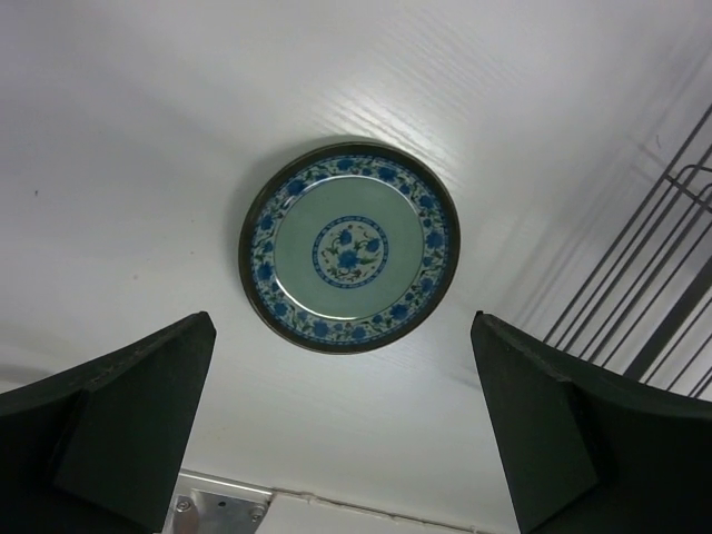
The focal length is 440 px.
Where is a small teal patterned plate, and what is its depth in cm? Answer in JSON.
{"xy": [349, 238], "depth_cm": 29.9}
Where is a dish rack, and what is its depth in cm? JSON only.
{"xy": [639, 314], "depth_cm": 38.9}
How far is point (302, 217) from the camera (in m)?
0.285
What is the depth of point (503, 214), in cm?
32.1
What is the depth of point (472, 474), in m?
0.421
